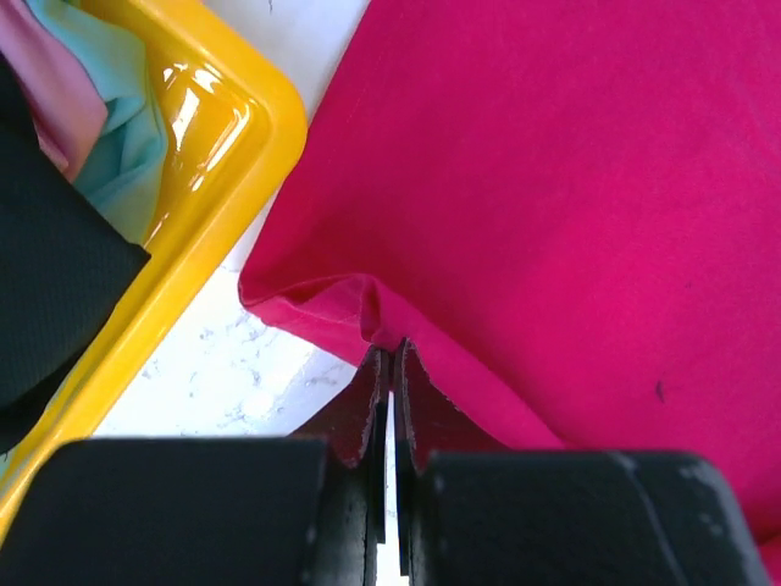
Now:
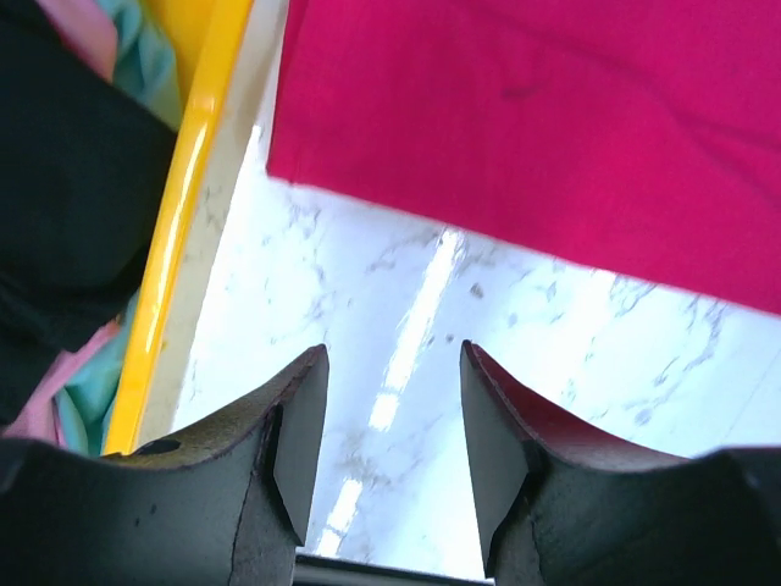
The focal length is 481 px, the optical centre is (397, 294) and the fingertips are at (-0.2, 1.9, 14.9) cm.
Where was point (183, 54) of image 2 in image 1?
[176, 149]
